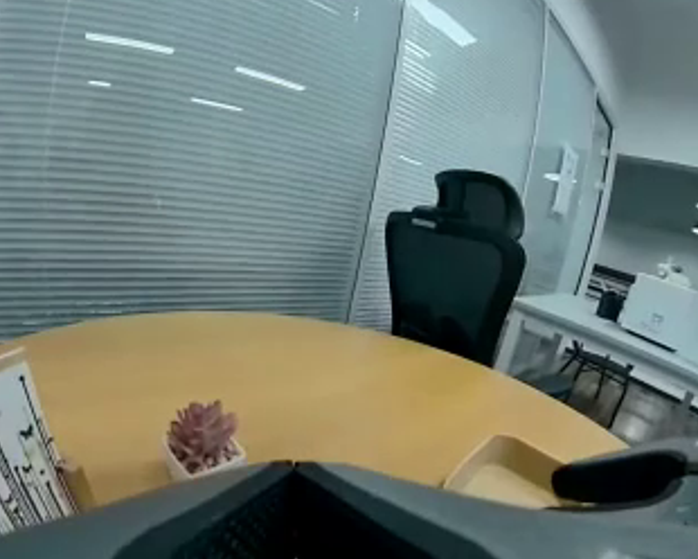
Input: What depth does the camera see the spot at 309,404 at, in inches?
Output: 15.9 in, roughly.
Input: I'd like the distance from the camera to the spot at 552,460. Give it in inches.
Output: Looks like 12.3 in.
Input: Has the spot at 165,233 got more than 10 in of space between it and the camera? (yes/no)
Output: yes
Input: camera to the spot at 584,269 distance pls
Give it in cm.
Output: The depth is 304.2 cm.
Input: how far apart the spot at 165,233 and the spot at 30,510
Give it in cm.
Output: Estimated: 68.8 cm.
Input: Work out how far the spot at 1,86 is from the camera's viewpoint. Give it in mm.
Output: Its depth is about 409 mm.
